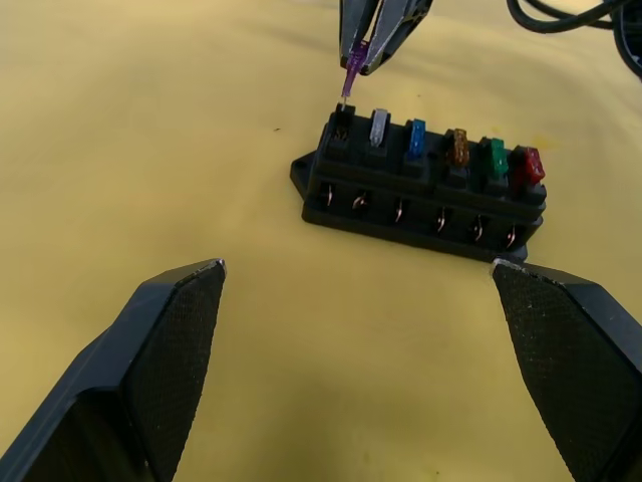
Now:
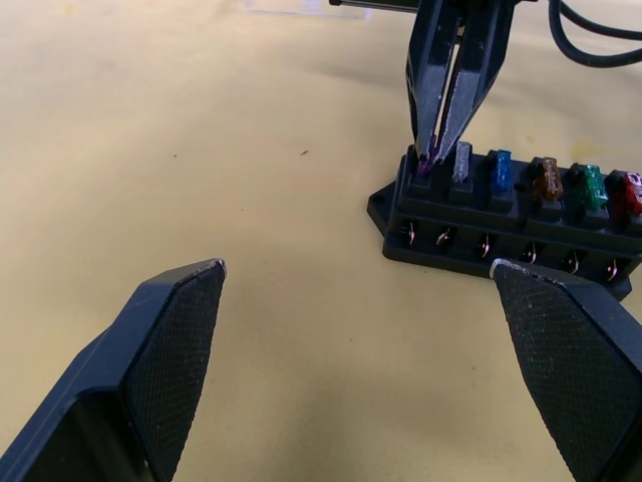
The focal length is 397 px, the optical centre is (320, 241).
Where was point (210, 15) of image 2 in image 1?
out of view
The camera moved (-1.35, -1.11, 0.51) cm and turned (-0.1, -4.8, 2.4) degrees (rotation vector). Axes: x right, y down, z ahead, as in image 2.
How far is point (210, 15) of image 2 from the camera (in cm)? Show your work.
In image 1: out of view, so can't triangulate
Depth ≈ 30.4 cm
